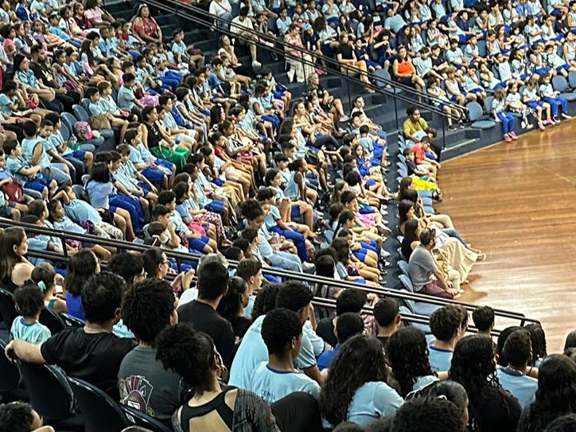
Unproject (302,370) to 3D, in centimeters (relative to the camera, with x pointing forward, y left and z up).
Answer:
(487, -7, -71)

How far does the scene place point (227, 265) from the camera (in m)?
7.39

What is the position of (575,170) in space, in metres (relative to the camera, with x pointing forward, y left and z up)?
(14.92, -3.93, 0.61)

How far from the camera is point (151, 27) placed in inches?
614

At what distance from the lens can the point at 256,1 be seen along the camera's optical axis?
1776 centimetres

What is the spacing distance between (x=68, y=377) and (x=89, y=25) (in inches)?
437

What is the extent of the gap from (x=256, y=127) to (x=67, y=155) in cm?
359

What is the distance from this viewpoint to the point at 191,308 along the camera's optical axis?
5104 millimetres

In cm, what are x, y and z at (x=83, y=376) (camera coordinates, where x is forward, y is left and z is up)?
(439, 86, -68)

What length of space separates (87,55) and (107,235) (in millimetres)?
5144

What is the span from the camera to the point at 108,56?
1369 centimetres

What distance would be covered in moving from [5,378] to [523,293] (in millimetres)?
7030

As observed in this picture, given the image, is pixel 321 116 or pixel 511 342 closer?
pixel 511 342

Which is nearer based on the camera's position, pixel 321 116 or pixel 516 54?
pixel 321 116

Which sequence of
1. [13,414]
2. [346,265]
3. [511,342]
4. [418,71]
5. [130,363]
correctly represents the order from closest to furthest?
[13,414], [130,363], [511,342], [346,265], [418,71]

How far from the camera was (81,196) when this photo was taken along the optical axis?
9461 mm

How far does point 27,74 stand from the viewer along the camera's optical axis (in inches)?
470

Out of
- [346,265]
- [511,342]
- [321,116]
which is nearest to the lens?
[511,342]

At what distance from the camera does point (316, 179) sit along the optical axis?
41.8 ft

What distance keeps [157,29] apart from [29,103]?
4585 mm

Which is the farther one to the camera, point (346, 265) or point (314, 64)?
point (314, 64)

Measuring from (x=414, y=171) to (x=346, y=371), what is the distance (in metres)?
10.6

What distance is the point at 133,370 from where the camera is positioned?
4013 millimetres
